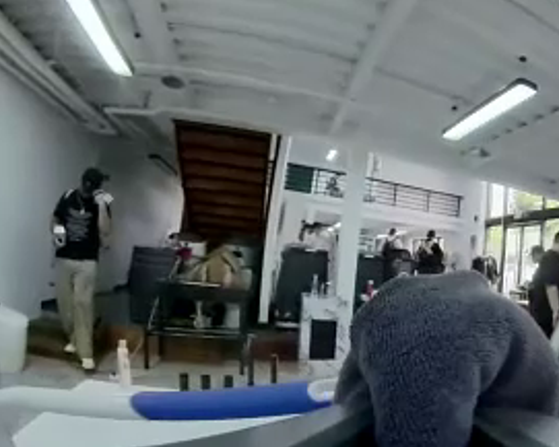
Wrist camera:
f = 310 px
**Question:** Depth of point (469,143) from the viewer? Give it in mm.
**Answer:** About 3372 mm from the camera.

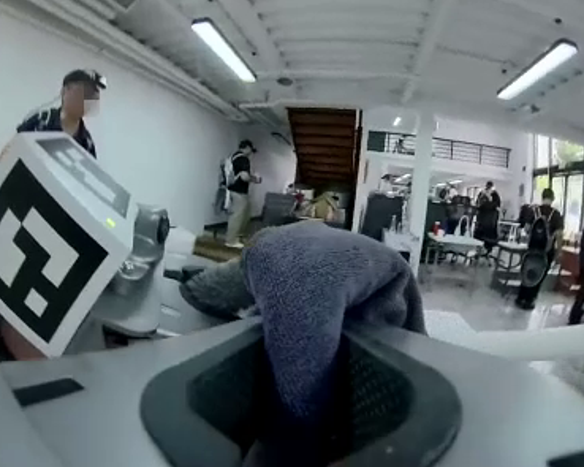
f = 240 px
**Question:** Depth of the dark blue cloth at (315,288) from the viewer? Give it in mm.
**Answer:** About 81 mm from the camera.

